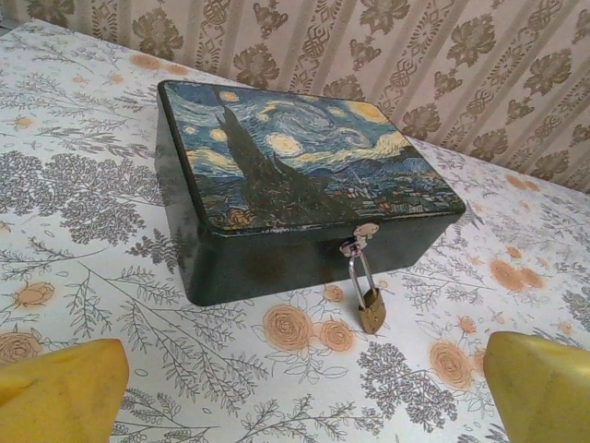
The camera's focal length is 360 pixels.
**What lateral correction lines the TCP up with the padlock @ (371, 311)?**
right: 5.6cm

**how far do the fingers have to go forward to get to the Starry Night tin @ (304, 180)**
19.1cm

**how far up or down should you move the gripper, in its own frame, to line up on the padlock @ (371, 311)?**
down: 11.9cm

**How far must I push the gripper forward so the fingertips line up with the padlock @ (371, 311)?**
16.0cm

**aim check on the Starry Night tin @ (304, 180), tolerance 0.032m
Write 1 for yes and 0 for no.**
1

